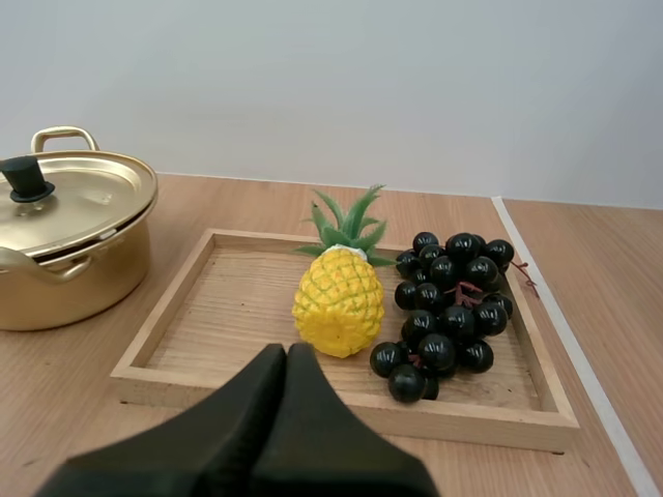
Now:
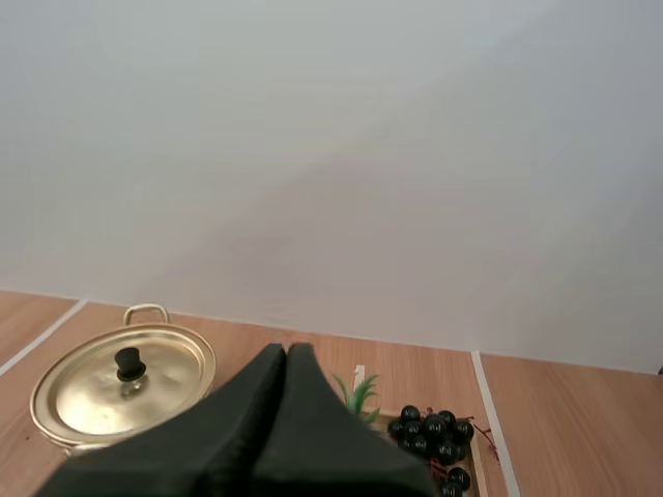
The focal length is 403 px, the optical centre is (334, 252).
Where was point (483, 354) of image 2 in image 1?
[506, 199]
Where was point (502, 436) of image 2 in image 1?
[540, 274]
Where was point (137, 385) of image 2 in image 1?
[39, 207]
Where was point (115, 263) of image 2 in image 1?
[30, 101]
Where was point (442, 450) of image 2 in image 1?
[476, 268]
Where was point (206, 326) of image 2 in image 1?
[160, 181]
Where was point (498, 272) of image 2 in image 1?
[533, 77]
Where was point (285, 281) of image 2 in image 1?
[254, 110]
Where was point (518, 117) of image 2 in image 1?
out of view
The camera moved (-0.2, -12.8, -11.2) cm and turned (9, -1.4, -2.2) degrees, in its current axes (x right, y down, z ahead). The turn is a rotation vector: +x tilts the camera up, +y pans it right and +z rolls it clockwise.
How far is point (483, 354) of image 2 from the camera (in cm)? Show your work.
In image 1: (506, 199)
Lens distortion: small
Without the rotation = (506, 199) rotated by (-9, 1.4, 2.2) degrees = (517, 269)
Shift in y = 269 - 354 = -85 px
Pixels from centre = 269 - 252 = 17 px
Depth = (focal length * move down - pixels from centre * move ahead) / shift = (403 * (-12.8) - 17 * (-11.2)) / (-85) = (-5158.4 - (-190.4)) / (-85) = -4968 / (-85) = 58.4 cm
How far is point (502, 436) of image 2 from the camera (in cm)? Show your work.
In image 1: (540, 274)
Lens distortion: small
Without the rotation = (540, 274) rotated by (-9, 1.4, 2.2) degrees = (555, 348)
Shift in y = 348 - 436 = -88 px
Pixels from centre = 348 - 252 = 96 px
Depth = (focal length * move down - pixels from centre * move ahead) / shift = (403 * (-12.8) - 96 * (-11.2)) / (-88) = (-5158.4 - (-1075.2)) / (-88) = -4083.2 / (-88) = 46.4 cm
